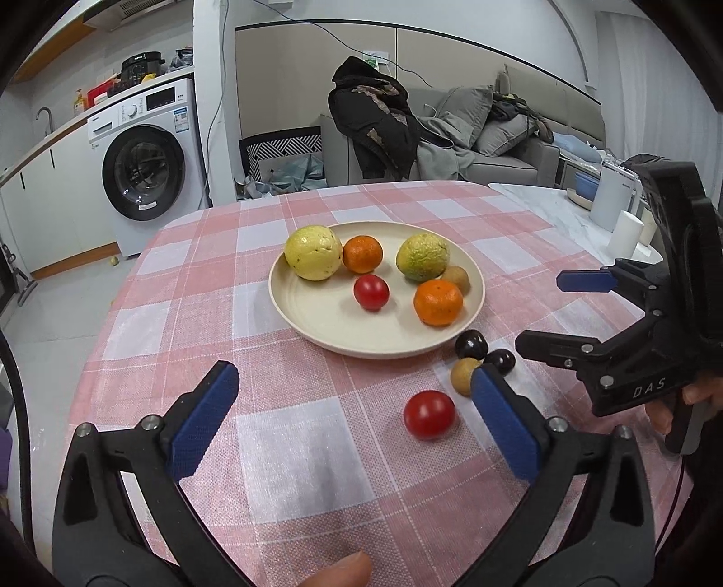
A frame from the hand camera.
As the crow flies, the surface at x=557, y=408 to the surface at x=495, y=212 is 44.4 centimeters.
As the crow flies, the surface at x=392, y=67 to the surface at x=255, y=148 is 123.0 centimeters.
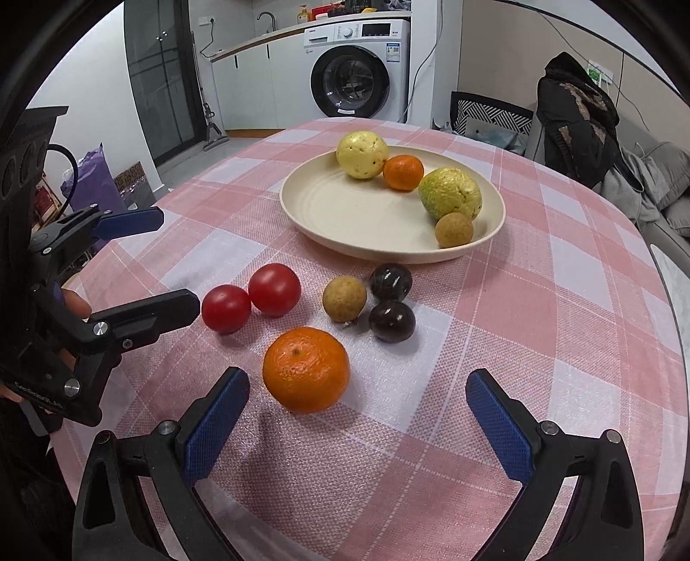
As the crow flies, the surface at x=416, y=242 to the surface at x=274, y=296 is 11.5 centimeters.
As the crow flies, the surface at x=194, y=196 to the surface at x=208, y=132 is 231.0 centimeters.
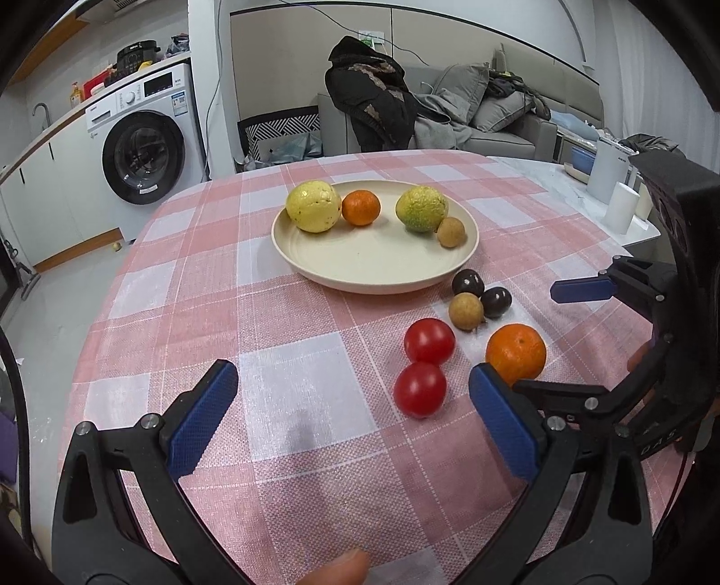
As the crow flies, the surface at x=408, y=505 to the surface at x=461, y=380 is 10.0 centimeters.
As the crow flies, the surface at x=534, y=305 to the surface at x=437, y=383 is 16.0 centimeters.
